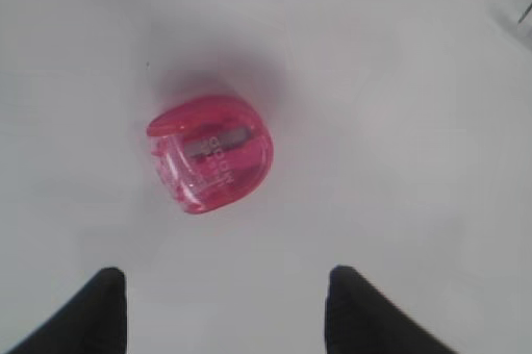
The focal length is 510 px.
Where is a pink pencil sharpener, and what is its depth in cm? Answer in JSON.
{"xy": [211, 145], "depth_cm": 16.9}
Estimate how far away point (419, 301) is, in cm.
22.5
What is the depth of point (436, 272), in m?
0.22
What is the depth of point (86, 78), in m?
0.17
